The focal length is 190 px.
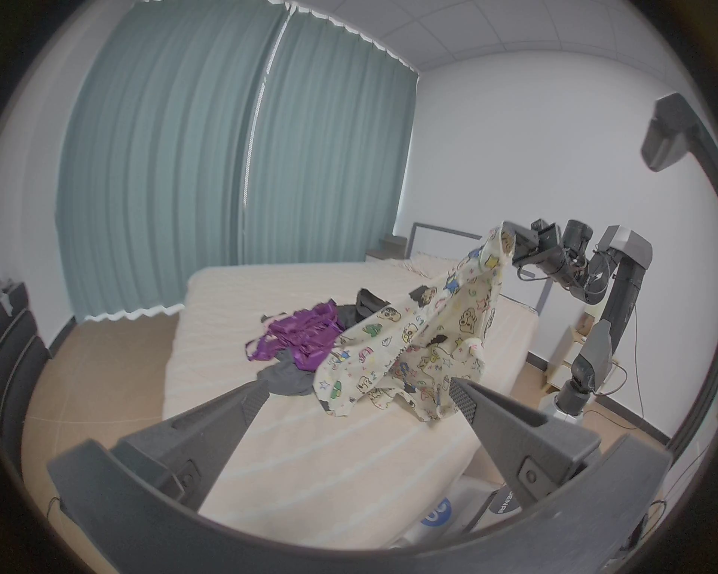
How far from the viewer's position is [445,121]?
5.104ft

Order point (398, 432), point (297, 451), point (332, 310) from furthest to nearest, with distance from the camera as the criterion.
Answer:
point (332, 310) → point (398, 432) → point (297, 451)

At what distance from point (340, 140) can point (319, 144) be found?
0.221 meters

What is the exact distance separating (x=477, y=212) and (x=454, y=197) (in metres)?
0.291

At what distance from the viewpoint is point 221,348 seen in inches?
19.40

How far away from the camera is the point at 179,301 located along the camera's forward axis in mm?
1235

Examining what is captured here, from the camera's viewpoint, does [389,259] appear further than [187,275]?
Yes

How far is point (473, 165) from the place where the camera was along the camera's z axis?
1447 mm

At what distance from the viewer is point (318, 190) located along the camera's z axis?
1611 millimetres

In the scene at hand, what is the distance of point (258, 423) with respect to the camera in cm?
31.8

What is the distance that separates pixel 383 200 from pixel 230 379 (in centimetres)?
218.3

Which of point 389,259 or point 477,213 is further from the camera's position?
point 389,259

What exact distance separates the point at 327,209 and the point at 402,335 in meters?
1.657

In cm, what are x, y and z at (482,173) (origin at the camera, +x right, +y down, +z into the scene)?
(111.5, -102.7, 140.0)

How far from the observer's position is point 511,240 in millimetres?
236

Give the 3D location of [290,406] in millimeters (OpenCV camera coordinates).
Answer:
(-151, 264, 376)

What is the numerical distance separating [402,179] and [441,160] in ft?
1.798

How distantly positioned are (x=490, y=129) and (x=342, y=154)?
142.0 cm

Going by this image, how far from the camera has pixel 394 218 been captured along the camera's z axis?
231.8cm

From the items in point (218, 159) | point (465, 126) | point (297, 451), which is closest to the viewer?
point (297, 451)

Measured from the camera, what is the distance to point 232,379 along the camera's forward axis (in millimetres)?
403

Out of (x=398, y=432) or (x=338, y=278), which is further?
(x=338, y=278)

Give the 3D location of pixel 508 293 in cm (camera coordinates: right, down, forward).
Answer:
(124.1, 4.8, 134.9)
